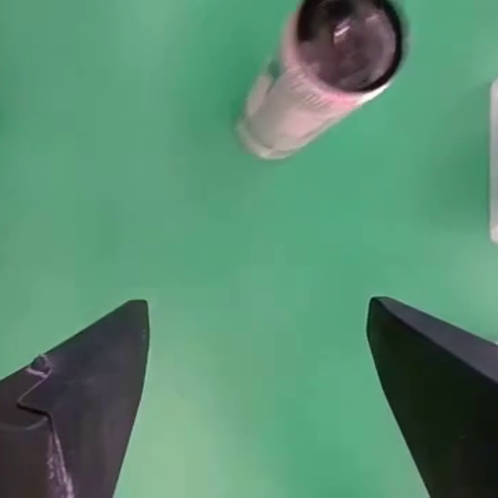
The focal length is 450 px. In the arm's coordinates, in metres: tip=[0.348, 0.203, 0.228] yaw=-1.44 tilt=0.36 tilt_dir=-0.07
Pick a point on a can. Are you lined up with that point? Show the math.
Can: pixel (327, 62)
Where the gripper would land: (214, 272)
Gap right in the picture ≈ 0.044 m
Gap up in the picture ≈ 0.107 m
Picture right, in the arm's axes = (cos(yaw), sin(yaw)) = (cos(-1.44), sin(-1.44)) = (0.130, -0.991)
Picture up, in the arm's axes = (-sin(yaw), cos(yaw)) = (0.991, 0.130)
Move = gap right * picture right + gap up * picture up = 0.044 * (0.130, -0.991) + 0.107 * (0.991, 0.130) = (0.112, -0.030) m
Target = tip + move = (0.348, 0.203) + (0.112, -0.030) = (0.460, 0.173) m
Length of the move = sqrt(0.112^2 + (-0.030)^2) = 0.116 m
Lined up (within 0.02 m)? 0.116 >= 0.02, so no
